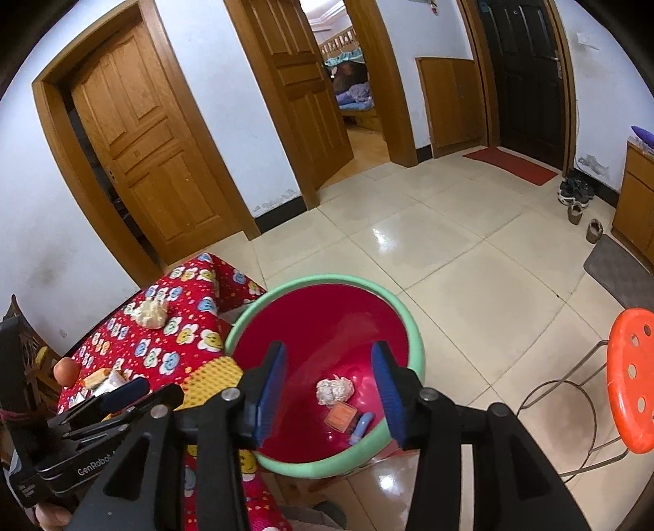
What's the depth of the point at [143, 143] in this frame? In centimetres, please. 114.8 centimetres.
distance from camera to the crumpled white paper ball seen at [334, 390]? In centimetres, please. 43.3 centimetres.
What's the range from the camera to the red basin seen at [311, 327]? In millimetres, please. 372 millimetres.
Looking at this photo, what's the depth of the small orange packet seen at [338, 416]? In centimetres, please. 38.2 centimetres.
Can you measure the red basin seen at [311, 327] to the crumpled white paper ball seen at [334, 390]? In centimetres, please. 14.9 centimetres.
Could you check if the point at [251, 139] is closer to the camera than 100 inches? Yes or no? Yes.
